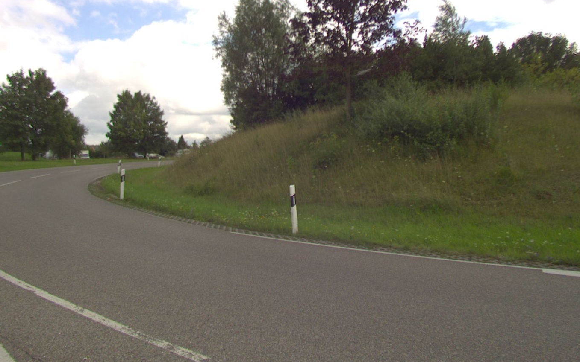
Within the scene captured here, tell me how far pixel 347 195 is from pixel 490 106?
5.75m

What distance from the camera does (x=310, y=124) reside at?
1805 centimetres

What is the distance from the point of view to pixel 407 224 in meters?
10.9

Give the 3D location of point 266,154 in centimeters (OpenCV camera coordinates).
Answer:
(-101, -110, 1811)

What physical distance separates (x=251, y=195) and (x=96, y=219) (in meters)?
6.10

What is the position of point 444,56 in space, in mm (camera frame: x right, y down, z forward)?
(9316, -7361, 26290)

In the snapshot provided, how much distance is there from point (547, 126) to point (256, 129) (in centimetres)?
1618

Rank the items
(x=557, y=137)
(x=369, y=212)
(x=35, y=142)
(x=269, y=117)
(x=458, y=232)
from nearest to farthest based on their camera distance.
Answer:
(x=458, y=232)
(x=369, y=212)
(x=557, y=137)
(x=269, y=117)
(x=35, y=142)

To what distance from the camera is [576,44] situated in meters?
41.2

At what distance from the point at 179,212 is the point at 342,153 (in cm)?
627

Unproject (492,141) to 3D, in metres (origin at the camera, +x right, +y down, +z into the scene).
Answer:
(6.24, -1.23, 13.76)

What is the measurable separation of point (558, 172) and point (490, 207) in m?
2.70

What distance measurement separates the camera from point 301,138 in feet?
61.0

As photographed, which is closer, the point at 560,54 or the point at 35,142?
the point at 560,54

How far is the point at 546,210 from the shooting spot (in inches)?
438

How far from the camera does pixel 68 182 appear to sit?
77.1ft

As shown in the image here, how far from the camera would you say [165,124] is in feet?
233

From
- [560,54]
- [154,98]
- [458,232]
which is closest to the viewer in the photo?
[458,232]

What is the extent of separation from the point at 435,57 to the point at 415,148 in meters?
14.1

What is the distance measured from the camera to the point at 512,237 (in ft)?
31.1

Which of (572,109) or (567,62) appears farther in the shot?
(567,62)

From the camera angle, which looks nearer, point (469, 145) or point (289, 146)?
point (469, 145)

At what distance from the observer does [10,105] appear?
44.3 metres
